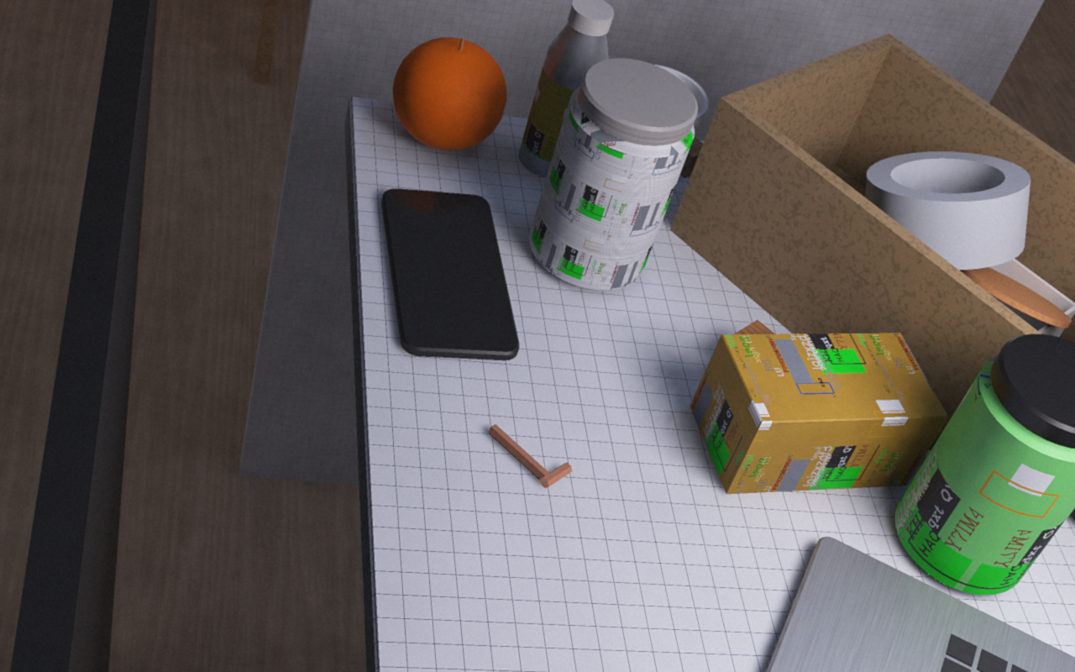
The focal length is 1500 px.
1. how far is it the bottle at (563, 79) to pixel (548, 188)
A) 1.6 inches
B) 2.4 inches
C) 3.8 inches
C) 3.8 inches
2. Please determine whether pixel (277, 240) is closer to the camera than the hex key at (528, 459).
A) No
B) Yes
A) No
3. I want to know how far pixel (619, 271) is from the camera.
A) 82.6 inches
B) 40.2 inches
B) 40.2 inches
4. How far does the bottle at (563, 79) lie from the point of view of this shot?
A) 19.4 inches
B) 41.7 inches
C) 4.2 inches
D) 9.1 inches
B) 41.7 inches
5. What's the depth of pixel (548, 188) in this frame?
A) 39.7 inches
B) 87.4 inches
A) 39.7 inches
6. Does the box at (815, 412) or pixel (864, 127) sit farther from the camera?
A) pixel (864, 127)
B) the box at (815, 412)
A) pixel (864, 127)
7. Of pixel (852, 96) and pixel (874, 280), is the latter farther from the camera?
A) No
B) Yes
A) No
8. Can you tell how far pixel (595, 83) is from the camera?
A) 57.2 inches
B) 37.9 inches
B) 37.9 inches
